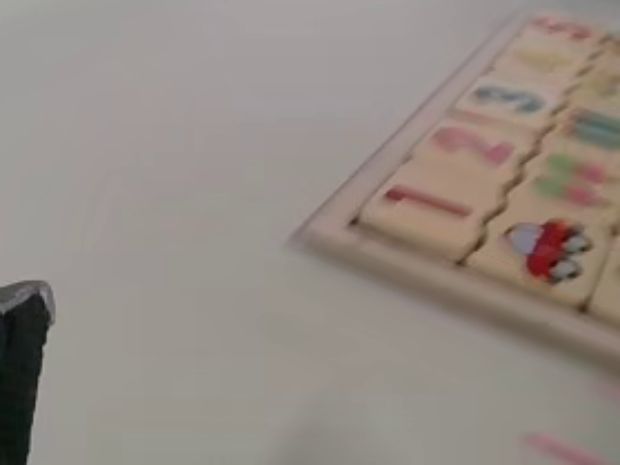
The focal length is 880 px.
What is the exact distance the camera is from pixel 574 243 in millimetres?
221

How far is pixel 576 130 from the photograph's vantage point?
276 mm

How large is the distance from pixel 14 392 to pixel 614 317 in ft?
0.487

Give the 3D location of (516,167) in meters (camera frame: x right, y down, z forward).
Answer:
(0.060, -0.019, 0.253)

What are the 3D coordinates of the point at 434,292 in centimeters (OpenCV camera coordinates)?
(2.9, 1.4, 20.5)

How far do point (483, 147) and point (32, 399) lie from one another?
18.8cm

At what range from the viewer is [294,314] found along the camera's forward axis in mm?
196

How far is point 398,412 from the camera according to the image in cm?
17.4

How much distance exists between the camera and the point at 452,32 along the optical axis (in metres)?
0.346

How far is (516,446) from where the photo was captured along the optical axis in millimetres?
170

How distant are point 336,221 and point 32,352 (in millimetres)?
132

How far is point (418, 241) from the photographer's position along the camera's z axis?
0.215 meters

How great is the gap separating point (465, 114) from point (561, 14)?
4.79 inches

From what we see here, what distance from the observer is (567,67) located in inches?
12.52

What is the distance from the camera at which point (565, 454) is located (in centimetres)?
17.0

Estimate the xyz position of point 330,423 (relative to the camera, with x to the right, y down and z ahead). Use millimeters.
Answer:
(4, 37, 169)

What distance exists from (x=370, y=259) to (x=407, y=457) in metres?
0.059

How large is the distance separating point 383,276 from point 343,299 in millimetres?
13
